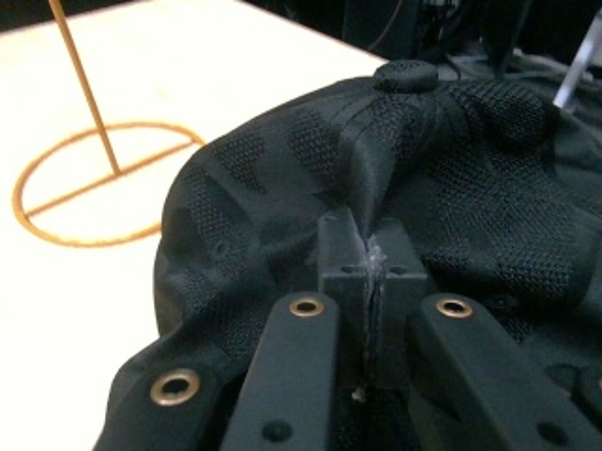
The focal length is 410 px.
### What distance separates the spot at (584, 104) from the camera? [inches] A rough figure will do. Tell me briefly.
66 in from the camera.

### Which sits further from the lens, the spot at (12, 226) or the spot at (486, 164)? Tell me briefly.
Probably the spot at (12, 226).

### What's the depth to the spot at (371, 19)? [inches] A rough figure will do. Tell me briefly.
59 in or so.

